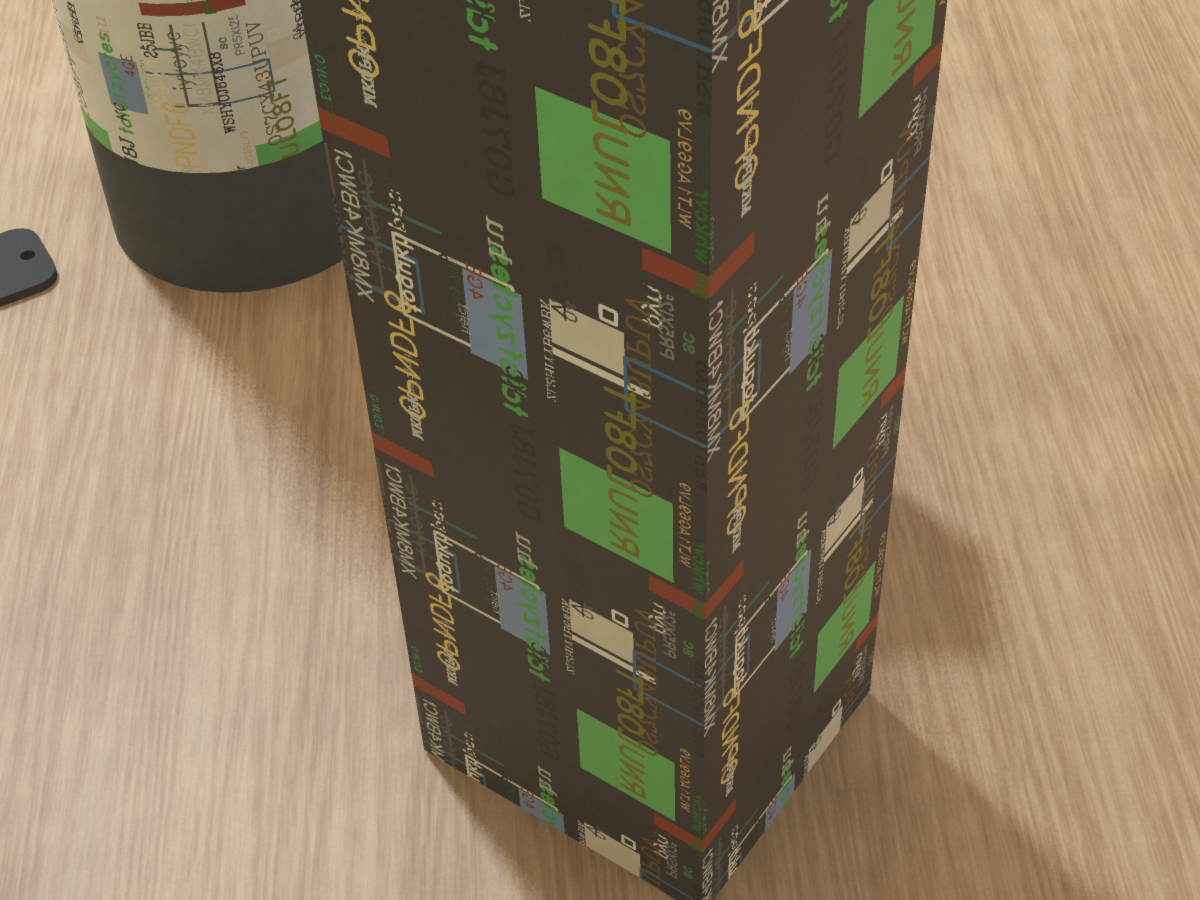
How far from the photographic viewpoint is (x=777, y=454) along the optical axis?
31.8cm

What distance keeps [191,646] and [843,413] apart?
0.175 m

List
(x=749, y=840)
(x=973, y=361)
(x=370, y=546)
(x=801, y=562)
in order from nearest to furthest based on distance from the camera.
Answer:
(x=801, y=562), (x=749, y=840), (x=370, y=546), (x=973, y=361)

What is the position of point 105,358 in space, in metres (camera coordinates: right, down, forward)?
(-0.126, -0.023, 0.505)

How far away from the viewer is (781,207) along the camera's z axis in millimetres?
278

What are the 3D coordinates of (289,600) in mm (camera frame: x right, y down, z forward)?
(-70, 34, 448)

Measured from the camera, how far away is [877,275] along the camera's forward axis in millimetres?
322

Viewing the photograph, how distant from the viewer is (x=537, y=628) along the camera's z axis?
1.168 feet

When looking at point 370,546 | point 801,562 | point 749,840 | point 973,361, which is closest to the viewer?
point 801,562

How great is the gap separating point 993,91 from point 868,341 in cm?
26.3

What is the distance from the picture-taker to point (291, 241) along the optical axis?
51.3 centimetres

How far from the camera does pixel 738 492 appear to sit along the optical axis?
310 mm

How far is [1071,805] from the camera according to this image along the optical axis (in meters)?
0.404

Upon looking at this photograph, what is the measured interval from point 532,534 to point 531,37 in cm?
10.4

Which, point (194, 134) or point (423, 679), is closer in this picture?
point (423, 679)

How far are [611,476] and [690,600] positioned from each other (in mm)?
26

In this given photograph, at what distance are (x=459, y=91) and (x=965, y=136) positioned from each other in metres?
0.310

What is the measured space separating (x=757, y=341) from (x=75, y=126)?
0.341 m

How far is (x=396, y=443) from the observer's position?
34.5 centimetres

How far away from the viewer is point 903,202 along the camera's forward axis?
31.9 cm

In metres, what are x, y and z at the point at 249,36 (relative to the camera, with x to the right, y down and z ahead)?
(-0.083, -0.098, 0.467)

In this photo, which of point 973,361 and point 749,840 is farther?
point 973,361
